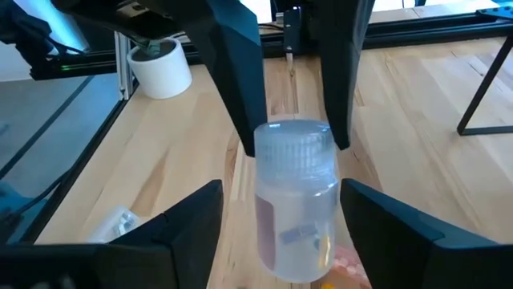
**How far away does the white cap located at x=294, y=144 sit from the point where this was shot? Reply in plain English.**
The white cap located at x=294, y=144 appears at a camera distance of 3.4 inches.

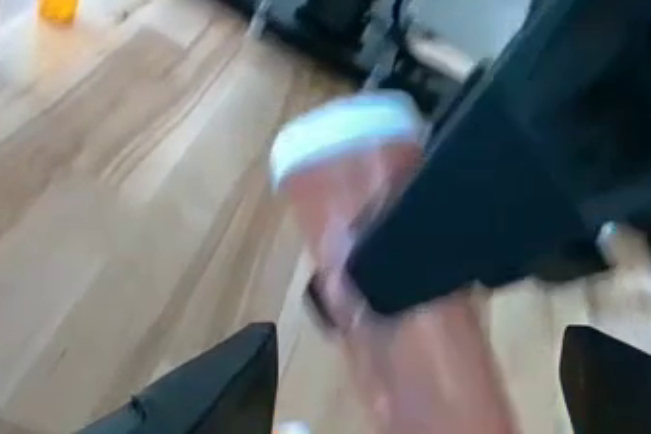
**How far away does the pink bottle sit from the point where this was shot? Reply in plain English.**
The pink bottle appears at a camera distance of 4.3 inches.

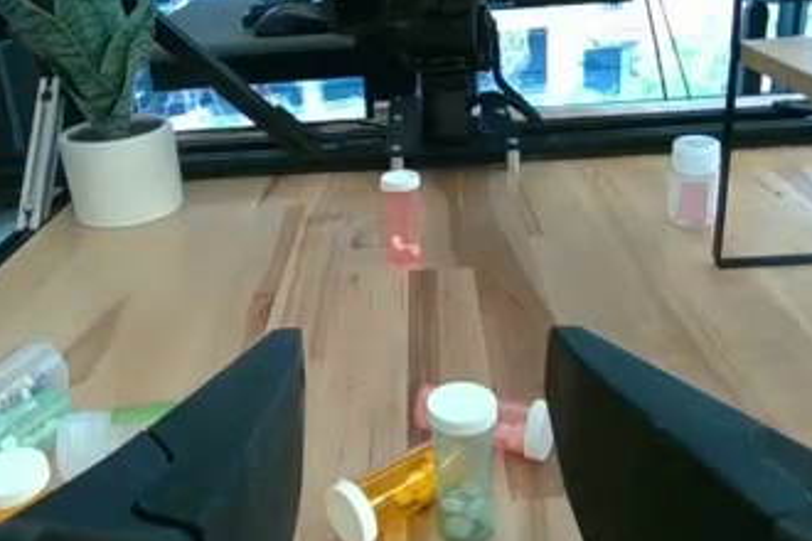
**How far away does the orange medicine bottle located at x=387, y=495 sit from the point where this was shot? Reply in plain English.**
The orange medicine bottle located at x=387, y=495 appears at a camera distance of 12.8 inches.

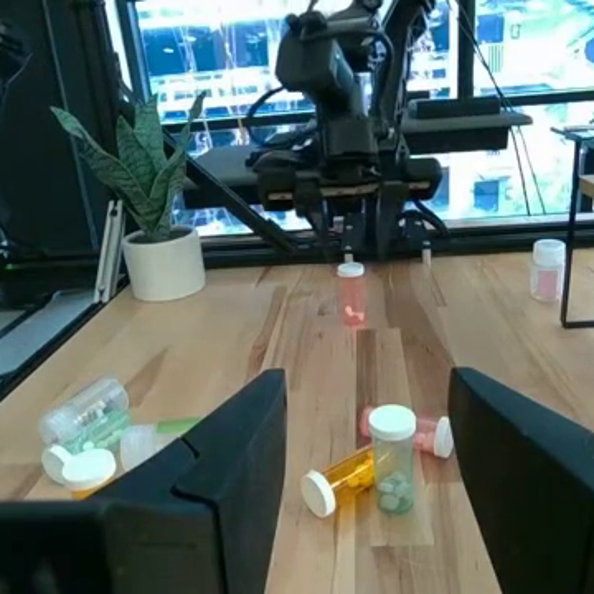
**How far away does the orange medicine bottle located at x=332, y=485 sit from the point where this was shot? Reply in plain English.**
The orange medicine bottle located at x=332, y=485 appears at a camera distance of 12.7 inches.

